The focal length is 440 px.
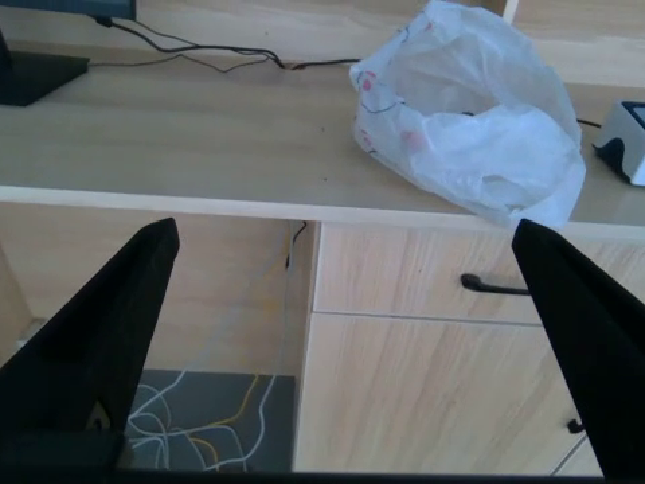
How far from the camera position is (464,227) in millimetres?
450

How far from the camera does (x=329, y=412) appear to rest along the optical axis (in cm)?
65.9

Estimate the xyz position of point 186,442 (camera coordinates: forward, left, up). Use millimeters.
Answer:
(1199, 369, -550)

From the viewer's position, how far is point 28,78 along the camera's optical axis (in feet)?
2.075

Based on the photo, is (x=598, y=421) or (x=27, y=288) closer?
(x=598, y=421)

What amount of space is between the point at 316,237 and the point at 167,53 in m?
0.546

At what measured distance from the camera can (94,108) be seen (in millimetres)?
589

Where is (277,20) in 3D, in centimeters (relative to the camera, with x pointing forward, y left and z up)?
(78.0, 7.6, 38.3)

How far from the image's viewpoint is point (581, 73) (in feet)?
2.769

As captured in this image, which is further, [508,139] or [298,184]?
[298,184]

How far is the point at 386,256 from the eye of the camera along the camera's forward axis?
47.9 cm

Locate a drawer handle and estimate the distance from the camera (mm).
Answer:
[473, 283], 486 mm

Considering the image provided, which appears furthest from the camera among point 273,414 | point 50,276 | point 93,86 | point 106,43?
point 273,414

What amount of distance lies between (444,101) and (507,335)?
1.077ft

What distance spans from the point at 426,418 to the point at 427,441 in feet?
0.215

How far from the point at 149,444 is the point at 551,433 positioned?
997 mm

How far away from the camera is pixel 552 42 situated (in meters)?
0.805

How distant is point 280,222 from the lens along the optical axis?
1.031 metres
